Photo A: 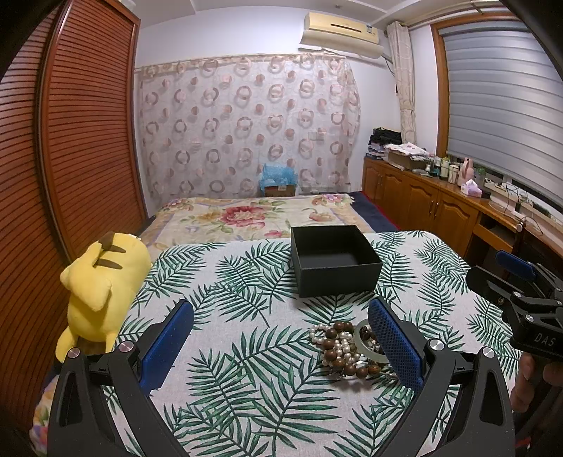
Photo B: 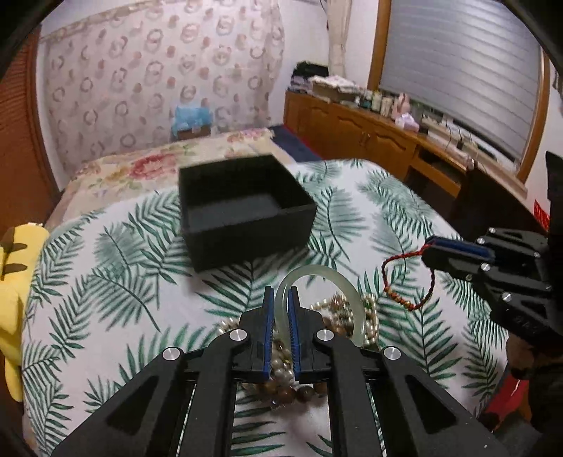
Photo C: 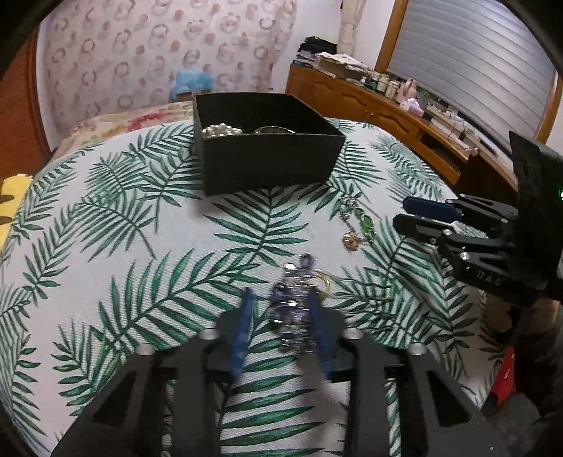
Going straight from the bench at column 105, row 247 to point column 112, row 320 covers 2.4 inches.
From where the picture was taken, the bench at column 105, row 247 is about 5.0 inches away.
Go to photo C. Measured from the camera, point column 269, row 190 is 7.7 inches away.
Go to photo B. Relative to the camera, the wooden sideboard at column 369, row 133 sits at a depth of 50.6 inches.
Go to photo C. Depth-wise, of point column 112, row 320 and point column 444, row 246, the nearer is point column 112, row 320.
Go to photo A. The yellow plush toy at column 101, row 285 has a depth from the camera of 15.8 inches.
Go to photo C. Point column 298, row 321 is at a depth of 4.6 inches.
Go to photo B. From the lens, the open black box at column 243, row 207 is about 11.1 inches away.
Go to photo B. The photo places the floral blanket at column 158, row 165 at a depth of 37.2 inches.
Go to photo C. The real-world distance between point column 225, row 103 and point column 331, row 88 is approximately 66.3 inches.
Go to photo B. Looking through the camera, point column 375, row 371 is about 2.5 inches away.
